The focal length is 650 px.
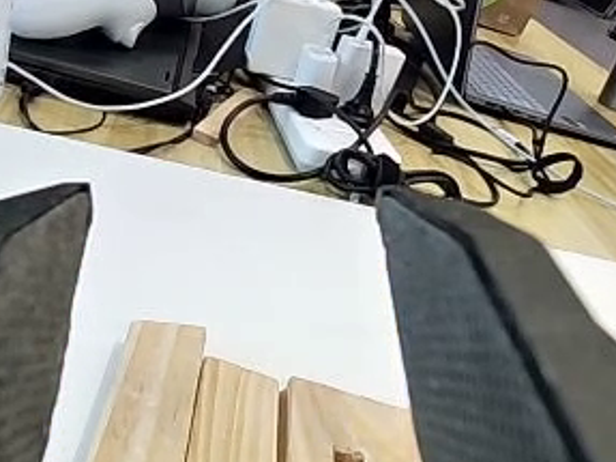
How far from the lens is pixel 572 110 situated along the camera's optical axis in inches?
36.21

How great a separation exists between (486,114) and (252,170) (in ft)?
1.439

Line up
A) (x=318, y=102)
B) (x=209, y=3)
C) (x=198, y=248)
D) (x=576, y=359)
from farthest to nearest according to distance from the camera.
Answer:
(x=209, y=3)
(x=318, y=102)
(x=198, y=248)
(x=576, y=359)

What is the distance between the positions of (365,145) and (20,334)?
46.9cm

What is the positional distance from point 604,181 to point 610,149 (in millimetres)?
137

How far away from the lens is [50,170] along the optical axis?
0.396m

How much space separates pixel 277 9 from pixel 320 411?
1.325 ft

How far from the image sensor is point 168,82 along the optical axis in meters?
0.521

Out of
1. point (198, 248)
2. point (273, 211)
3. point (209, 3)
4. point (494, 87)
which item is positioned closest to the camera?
point (198, 248)

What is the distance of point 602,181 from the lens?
74.5cm

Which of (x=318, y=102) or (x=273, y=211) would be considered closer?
(x=273, y=211)

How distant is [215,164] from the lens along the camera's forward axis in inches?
19.31

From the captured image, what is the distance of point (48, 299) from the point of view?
8.2 centimetres

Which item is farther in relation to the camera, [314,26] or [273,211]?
[314,26]

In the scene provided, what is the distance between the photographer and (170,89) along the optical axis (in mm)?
509

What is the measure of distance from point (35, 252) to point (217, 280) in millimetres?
291

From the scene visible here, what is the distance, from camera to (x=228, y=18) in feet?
2.225

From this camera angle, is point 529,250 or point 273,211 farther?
point 273,211

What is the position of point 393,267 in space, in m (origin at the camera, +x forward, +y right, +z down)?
(0.099, 0.013, 0.005)

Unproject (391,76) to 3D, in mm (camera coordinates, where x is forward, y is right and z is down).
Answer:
(596, 75, -142)

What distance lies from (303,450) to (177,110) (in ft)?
1.074

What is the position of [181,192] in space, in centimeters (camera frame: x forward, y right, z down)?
(42.7, -8.5, -2.6)

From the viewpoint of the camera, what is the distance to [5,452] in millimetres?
70
